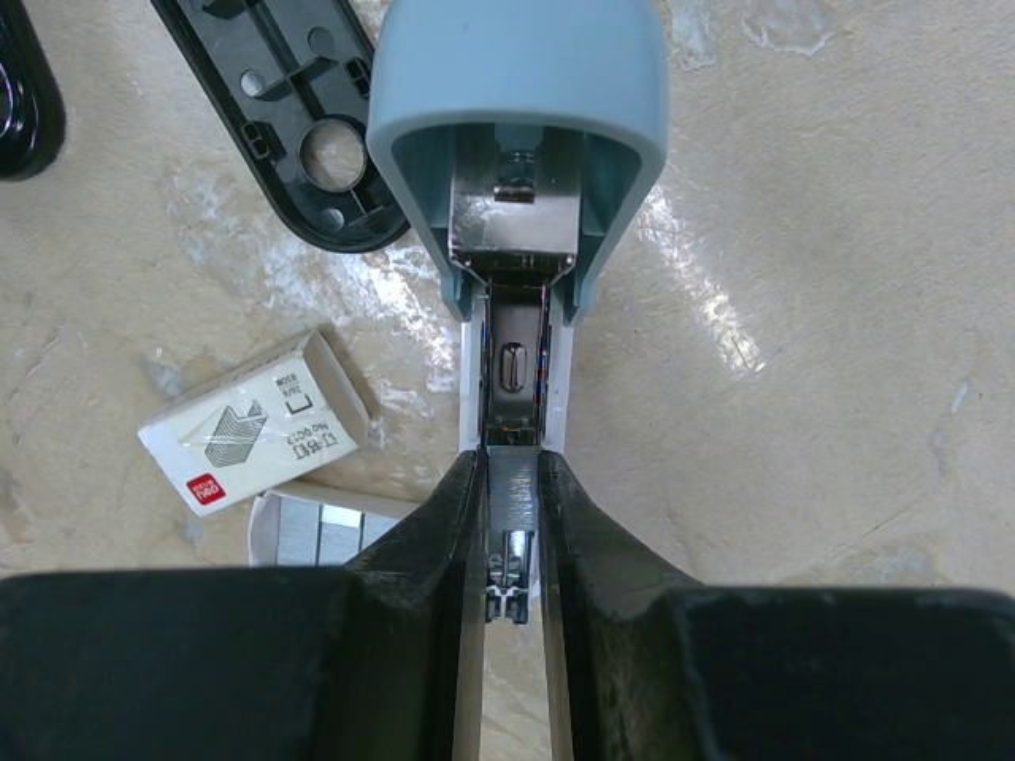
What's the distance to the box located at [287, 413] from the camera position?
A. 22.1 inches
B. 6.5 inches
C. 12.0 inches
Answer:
B.
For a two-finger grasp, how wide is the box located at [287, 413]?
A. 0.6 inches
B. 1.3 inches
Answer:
B.
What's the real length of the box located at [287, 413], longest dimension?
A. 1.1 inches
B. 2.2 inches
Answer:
B.
